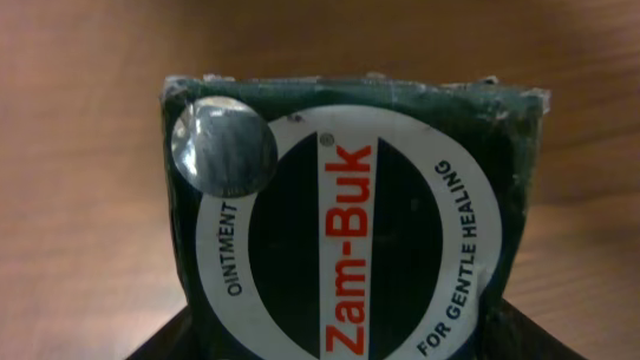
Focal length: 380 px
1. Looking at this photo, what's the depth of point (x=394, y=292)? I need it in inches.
2.8 in
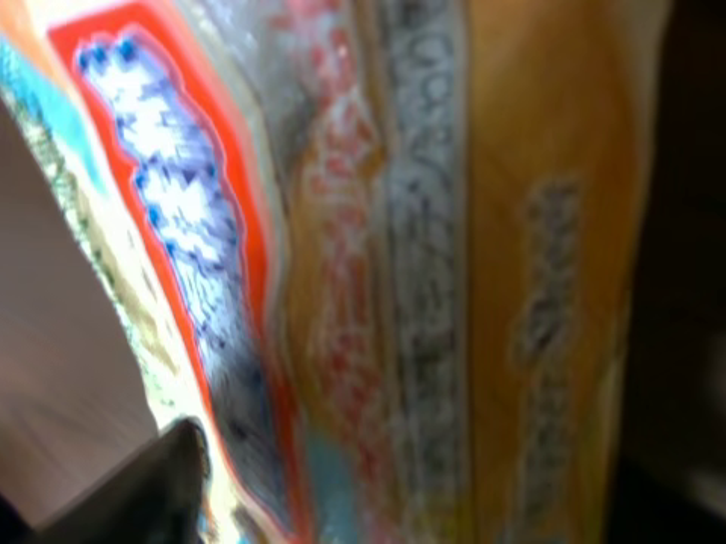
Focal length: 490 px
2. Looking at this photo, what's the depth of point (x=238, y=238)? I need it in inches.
2.7 in
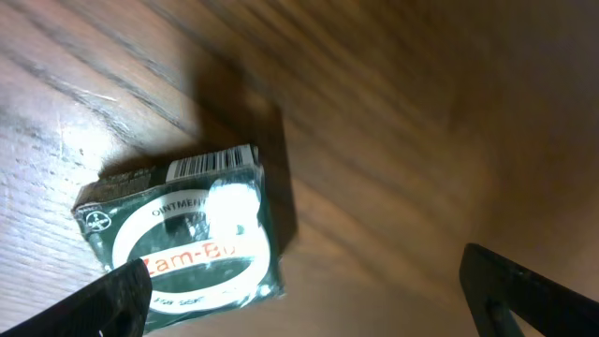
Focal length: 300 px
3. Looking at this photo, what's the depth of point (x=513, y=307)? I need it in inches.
2.7 in
